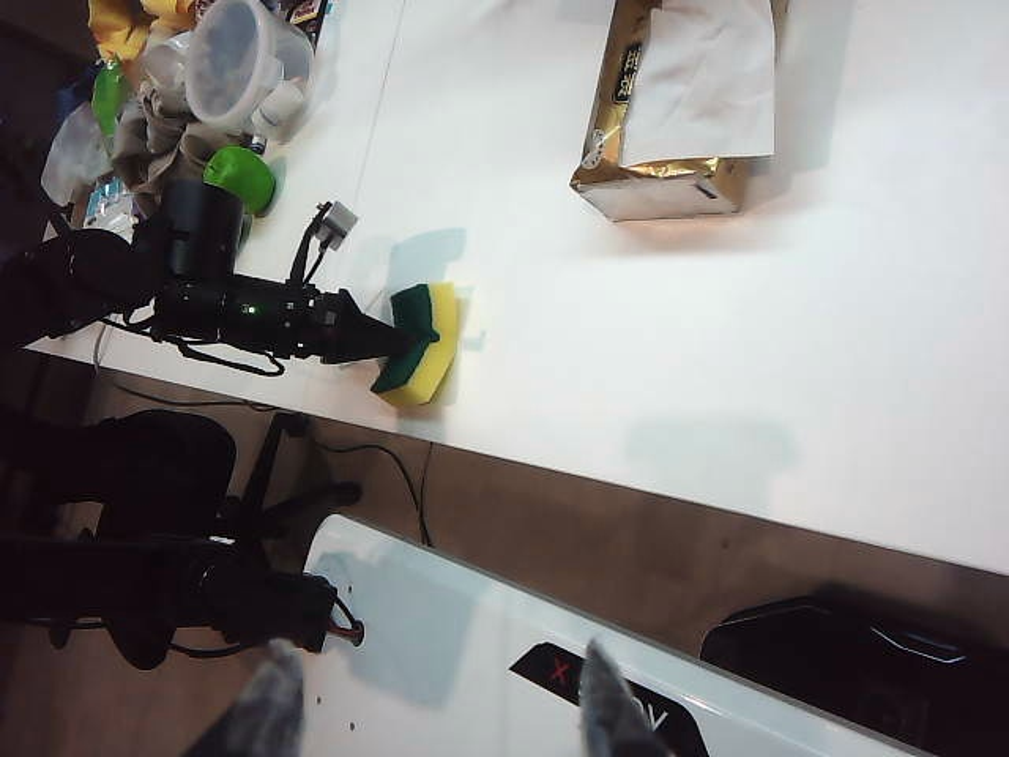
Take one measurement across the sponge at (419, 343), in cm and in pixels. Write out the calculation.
Actual size ≈ 10.8 cm
Endpoints: (405, 406), (433, 283)
Size in the image = √((433 − 405)² + (406 − 283)²) = 126 px
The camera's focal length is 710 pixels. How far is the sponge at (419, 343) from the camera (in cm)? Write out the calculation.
Depth = focal length × actual size / size in the image = 710 × 10.8 / 126 = 60.9 cm
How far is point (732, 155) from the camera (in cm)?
39.9
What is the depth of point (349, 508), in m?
1.937
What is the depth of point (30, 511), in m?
2.857
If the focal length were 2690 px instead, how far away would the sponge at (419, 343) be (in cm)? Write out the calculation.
Depth = focal length × actual size / size in the image = 2690 × 10.8 / 126 = 230.6 cm
